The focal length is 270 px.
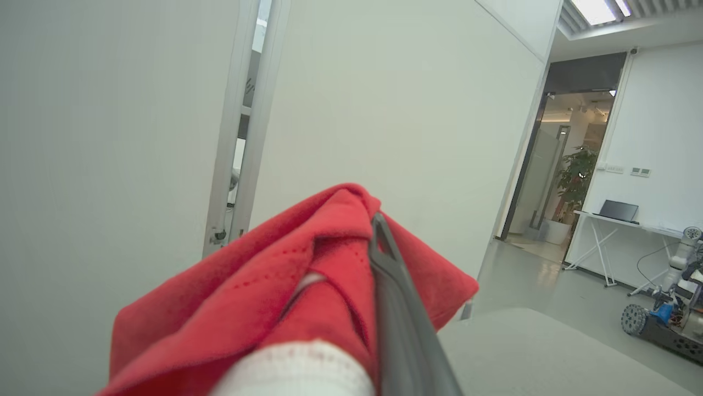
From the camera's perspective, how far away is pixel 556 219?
361.0 cm

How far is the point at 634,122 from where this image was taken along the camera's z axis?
2628 mm

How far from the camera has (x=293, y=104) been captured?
1.900 ft

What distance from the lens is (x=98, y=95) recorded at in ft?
1.393

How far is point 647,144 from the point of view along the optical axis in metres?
2.522

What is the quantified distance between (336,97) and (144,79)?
14.56 inches

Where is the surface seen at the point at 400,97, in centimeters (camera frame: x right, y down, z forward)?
(12.3, -31.8, 70.3)

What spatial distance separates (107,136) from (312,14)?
45.3cm

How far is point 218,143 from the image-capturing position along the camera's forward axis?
0.536 metres

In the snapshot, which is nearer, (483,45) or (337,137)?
(337,137)

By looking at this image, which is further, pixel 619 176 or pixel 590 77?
pixel 590 77

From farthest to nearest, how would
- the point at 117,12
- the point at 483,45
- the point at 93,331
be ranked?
1. the point at 483,45
2. the point at 93,331
3. the point at 117,12

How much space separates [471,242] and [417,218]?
12.50 inches

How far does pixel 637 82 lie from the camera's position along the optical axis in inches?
104.43

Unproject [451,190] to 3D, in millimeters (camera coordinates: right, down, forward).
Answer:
(327, -94, 894)

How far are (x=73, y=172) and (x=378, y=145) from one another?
2.041ft

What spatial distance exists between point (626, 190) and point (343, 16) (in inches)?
137.65

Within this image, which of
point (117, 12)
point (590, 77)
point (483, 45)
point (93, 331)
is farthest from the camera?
point (590, 77)

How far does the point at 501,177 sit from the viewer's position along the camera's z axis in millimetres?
1013

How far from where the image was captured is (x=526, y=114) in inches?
39.15

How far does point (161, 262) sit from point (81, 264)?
0.128 metres

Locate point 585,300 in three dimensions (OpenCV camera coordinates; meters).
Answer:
(1.858, 0.652, 2.082)

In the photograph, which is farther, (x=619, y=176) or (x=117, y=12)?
(x=619, y=176)
